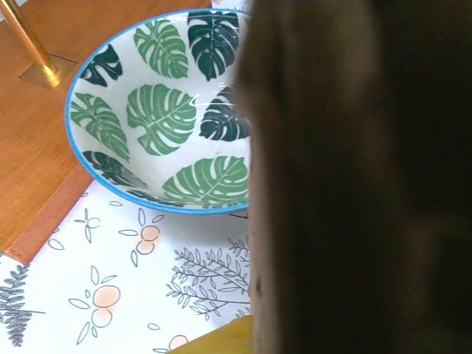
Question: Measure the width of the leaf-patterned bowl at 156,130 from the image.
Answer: 9.1 centimeters

